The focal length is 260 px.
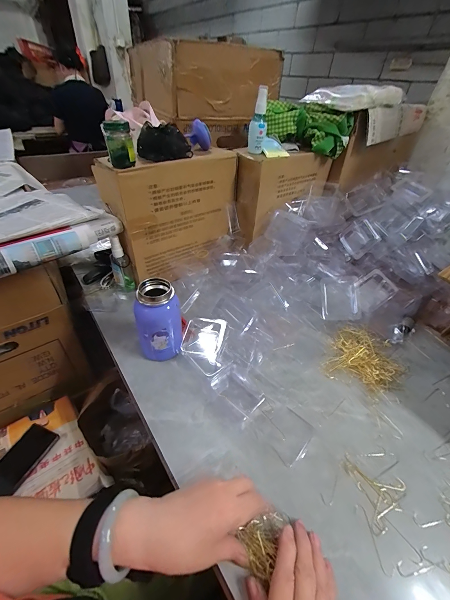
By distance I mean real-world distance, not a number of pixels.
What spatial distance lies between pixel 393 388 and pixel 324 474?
0.683 ft

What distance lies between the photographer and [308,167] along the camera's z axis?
0.67 meters

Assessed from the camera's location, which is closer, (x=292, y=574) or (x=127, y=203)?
(x=292, y=574)

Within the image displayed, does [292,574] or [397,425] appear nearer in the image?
[292,574]

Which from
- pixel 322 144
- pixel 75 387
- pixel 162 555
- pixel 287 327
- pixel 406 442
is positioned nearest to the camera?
pixel 162 555

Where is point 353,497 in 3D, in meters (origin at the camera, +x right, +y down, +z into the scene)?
(0.164, 0.252, 0.332)

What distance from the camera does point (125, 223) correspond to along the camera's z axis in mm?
518

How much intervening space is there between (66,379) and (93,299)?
0.918 feet

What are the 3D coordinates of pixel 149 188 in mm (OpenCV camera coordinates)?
(-144, -213, 499)

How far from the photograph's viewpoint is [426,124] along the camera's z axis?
0.81 metres

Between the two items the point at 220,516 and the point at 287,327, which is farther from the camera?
the point at 287,327

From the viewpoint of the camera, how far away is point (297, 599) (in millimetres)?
242

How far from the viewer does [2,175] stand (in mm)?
796

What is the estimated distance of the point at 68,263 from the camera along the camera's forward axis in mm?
692

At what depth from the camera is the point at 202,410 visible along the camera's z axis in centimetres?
40.8

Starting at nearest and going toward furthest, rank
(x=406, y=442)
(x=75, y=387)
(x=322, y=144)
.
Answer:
(x=406, y=442), (x=322, y=144), (x=75, y=387)

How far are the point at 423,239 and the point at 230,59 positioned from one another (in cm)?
64.4

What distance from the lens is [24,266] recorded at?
43.5cm

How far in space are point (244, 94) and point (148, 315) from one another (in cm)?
68.9

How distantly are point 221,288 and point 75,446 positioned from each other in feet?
1.64

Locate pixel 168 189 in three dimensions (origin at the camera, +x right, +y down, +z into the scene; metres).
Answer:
(-0.115, -0.223, 0.527)

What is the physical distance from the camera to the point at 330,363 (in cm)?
49.0

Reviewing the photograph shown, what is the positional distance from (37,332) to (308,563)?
62.9cm
